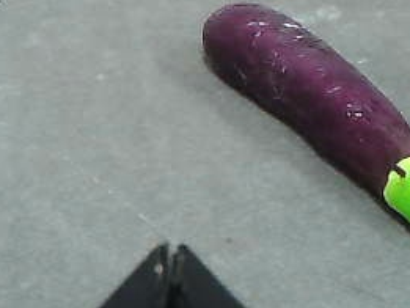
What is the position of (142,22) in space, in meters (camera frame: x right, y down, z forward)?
(-0.038, -0.079, 0.427)

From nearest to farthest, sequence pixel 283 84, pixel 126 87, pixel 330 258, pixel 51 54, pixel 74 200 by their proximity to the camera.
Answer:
1. pixel 330 258
2. pixel 74 200
3. pixel 283 84
4. pixel 126 87
5. pixel 51 54

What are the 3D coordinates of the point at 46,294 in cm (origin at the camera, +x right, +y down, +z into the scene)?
(-5.8, 5.1, 26.1)

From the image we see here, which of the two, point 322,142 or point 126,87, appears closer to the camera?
point 322,142

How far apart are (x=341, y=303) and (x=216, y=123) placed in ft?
0.389

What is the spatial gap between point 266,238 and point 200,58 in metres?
0.141

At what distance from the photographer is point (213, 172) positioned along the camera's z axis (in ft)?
1.034

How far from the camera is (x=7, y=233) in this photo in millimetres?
286

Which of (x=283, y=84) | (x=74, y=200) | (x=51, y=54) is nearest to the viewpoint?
(x=74, y=200)

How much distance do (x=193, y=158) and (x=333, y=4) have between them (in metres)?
0.172

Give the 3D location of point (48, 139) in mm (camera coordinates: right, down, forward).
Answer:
(-75, -7, 335)

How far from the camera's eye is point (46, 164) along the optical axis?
32.0 cm

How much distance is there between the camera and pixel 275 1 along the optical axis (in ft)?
1.463

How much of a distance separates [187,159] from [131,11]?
0.500 ft

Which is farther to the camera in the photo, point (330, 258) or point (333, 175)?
point (333, 175)

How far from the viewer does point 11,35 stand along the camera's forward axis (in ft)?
1.368

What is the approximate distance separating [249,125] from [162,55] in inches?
3.16

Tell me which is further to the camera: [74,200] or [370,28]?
[370,28]

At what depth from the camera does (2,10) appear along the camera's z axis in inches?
17.48

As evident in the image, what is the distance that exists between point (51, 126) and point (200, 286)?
0.244 metres

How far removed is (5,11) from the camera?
44.2 centimetres

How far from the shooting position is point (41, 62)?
0.391 m

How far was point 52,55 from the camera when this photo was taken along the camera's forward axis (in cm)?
39.8
